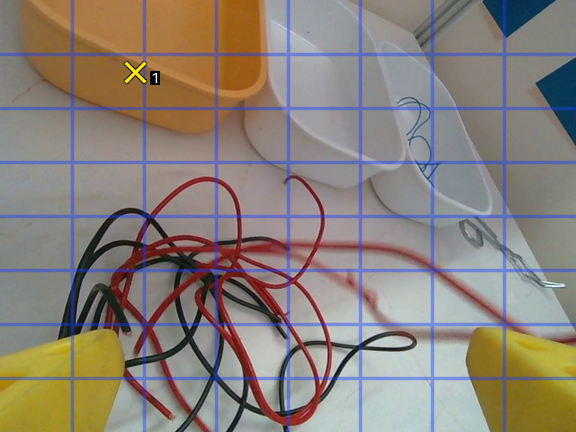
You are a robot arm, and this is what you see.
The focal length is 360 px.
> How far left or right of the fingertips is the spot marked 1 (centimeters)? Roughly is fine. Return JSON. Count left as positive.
{"left_cm": 9}
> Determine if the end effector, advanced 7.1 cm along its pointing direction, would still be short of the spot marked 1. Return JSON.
{"value": true}
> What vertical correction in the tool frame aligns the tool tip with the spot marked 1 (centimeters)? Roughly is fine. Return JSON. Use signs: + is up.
{"up_cm": 6}
